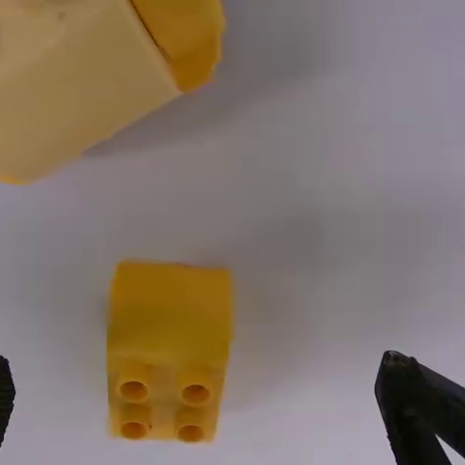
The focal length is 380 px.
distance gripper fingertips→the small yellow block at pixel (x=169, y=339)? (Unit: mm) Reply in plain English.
Distance from the claw tips to the small yellow block at pixel (x=169, y=339) is estimated at 13 millimeters.

